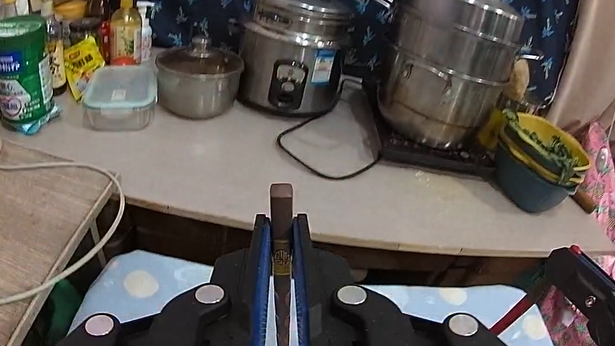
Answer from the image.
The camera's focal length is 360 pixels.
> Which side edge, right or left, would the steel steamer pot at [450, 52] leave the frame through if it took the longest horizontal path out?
left
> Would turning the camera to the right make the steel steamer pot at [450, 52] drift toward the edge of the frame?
no
